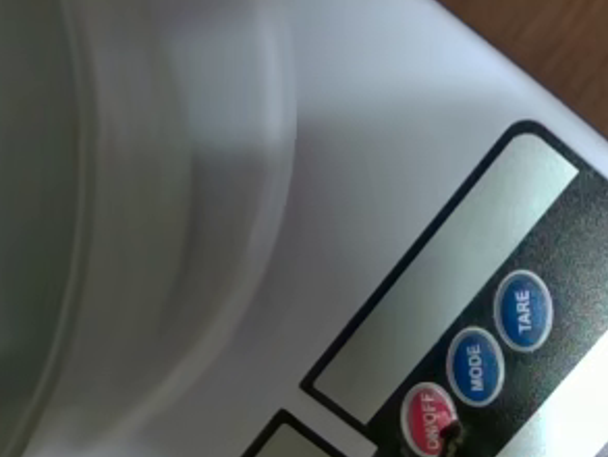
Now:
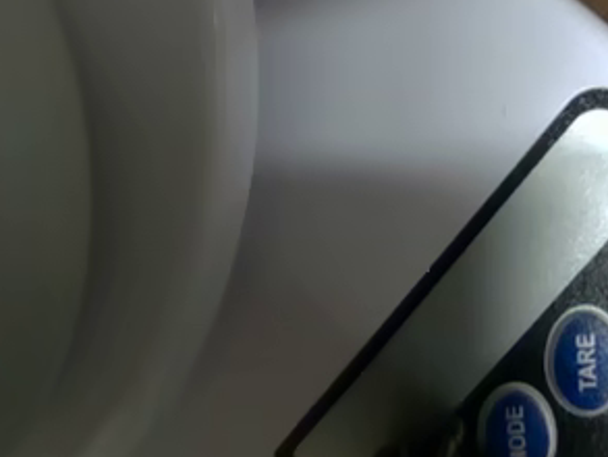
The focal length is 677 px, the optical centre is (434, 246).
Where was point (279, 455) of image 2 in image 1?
[302, 385]
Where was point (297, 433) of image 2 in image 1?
[317, 367]
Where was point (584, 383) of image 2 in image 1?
[522, 326]
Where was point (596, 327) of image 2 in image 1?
[529, 286]
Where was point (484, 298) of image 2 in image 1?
[451, 266]
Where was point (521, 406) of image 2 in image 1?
[478, 344]
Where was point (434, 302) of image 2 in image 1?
[416, 270]
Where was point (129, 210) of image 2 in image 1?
[202, 205]
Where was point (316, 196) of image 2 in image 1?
[332, 195]
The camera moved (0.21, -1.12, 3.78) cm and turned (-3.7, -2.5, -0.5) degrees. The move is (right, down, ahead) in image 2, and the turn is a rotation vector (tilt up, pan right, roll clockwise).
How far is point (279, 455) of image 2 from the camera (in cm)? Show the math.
Same point in image 1: (302, 385)
Lens distortion: small
With the camera's turn undone = (302, 385) rotated by (3.7, 2.5, 0.5) degrees = (333, 338)
Shift in y = 338 − 455 = -117 px
Pixels from centre = 338 − 246 = 92 px
Depth = (focal length × move down − pixels from centre × move ahead) / shift = (677 × (-1.12) − 92 × 3.78) / (-117) = (-758.24 − 347.76) / (-117) = -1106 / (-117) = 9.5 cm
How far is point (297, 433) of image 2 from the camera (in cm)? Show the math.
Same point in image 1: (317, 367)
Lens distortion: small
With the camera's turn undone = (317, 367) rotated by (3.7, 2.5, 0.5) degrees = (347, 321)
Shift in y = 321 − 433 = -112 px
Pixels from centre = 321 − 246 = 75 px
Depth = (focal length × move down − pixels from centre × move ahead) / shift = (677 × (-1.12) − 75 × 3.78) / (-112) = (-758.24 − 283.5) / (-112) = -1041.74 / (-112) = 9.3 cm
